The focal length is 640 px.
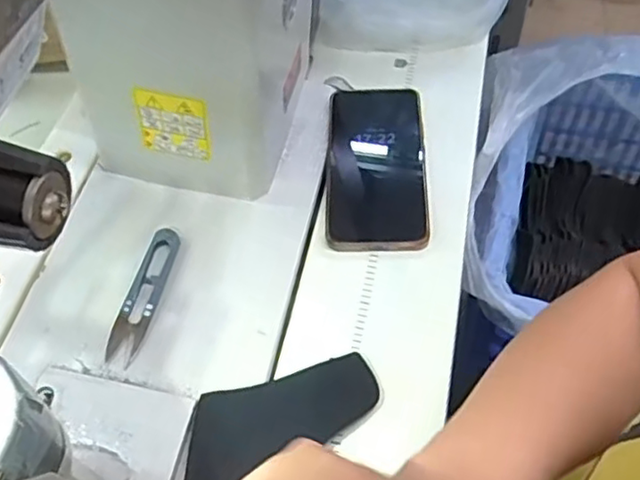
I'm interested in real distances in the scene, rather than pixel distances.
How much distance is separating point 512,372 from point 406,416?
12.8cm

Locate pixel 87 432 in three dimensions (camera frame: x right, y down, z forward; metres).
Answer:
(-0.140, 0.116, 0.387)

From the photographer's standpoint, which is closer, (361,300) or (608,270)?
(608,270)

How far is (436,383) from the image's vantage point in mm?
456

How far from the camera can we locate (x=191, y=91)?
1.360ft

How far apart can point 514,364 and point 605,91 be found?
0.605m

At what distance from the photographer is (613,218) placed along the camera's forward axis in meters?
0.963

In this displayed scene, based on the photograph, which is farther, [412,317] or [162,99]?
[412,317]

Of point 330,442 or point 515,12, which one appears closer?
point 330,442

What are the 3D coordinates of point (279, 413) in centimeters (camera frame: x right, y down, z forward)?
(-2.5, 10.8, 40.2)

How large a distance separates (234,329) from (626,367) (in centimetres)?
24.1

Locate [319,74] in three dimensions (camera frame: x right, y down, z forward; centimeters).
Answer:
(0.0, -15.1, 58.8)

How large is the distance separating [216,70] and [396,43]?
0.233 meters

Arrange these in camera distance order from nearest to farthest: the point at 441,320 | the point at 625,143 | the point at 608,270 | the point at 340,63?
the point at 608,270
the point at 441,320
the point at 340,63
the point at 625,143

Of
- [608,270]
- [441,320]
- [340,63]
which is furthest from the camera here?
[340,63]

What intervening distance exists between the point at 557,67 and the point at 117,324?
1.883ft

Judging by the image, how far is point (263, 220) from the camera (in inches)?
19.05

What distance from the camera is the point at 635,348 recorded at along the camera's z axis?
34.8 cm

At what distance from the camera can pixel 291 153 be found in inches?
20.10

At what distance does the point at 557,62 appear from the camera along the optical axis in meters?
0.752

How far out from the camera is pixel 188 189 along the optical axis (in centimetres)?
49.3

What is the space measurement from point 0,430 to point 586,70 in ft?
2.324

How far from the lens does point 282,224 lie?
19.06 inches
